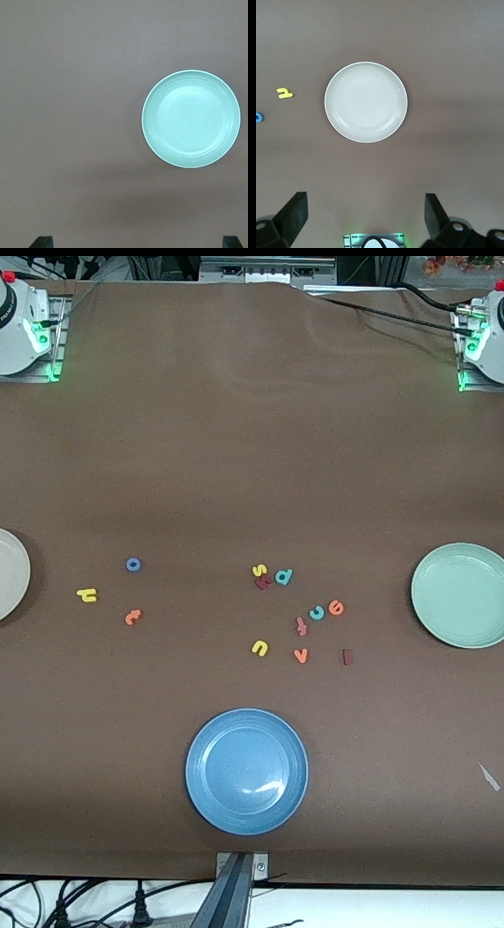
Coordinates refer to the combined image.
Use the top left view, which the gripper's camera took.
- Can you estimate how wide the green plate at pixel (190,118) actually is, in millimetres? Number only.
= 198
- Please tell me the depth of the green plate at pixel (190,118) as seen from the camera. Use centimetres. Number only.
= 59.0
